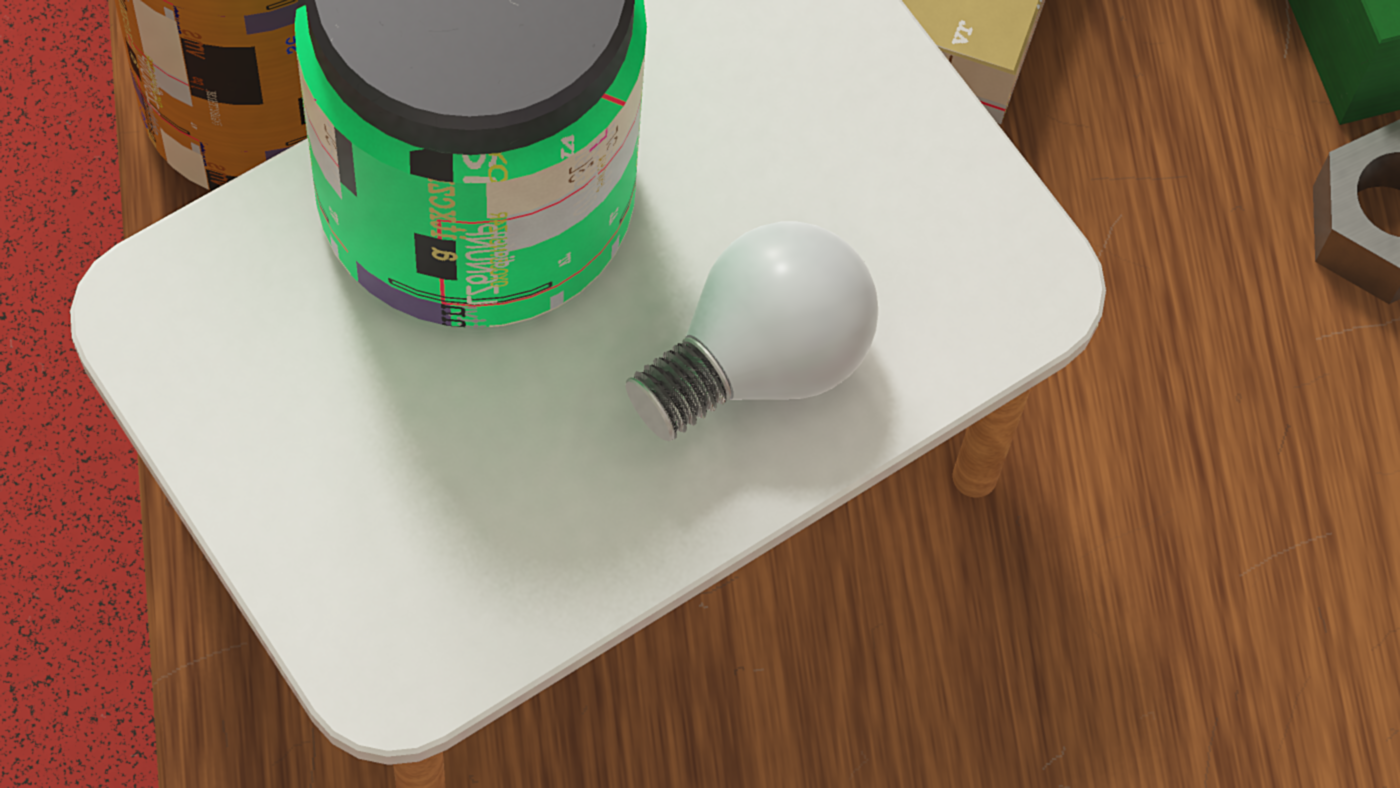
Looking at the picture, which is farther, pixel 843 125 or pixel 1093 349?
pixel 1093 349

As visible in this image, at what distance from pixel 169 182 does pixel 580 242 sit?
0.631 ft

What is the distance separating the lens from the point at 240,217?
754mm

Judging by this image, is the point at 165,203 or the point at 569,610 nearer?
the point at 569,610

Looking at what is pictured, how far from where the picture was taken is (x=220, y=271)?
74.9 cm

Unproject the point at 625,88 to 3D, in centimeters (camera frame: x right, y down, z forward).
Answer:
(-1.5, -6.2, 68.2)

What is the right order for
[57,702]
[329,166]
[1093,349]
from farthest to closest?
[57,702]
[1093,349]
[329,166]

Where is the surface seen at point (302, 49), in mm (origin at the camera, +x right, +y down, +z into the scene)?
(-81, -70, 682)

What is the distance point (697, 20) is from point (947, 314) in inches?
3.66

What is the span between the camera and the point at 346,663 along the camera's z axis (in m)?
0.715

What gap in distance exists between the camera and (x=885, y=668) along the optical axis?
0.831 m

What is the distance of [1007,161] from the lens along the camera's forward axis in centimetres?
76.9

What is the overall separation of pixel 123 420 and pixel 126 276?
35 mm

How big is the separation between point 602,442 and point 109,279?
117mm

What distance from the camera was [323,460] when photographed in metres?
0.732

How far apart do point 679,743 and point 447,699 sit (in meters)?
0.121

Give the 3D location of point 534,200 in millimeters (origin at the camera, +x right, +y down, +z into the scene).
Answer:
(-34, -40, 687)

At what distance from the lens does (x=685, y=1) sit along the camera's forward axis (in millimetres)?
781

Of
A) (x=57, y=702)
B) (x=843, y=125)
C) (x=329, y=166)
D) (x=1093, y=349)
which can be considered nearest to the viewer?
(x=329, y=166)

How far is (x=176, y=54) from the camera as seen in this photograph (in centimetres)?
80.1

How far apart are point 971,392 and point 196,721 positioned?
213 millimetres

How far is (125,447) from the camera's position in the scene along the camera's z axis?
5.186 feet
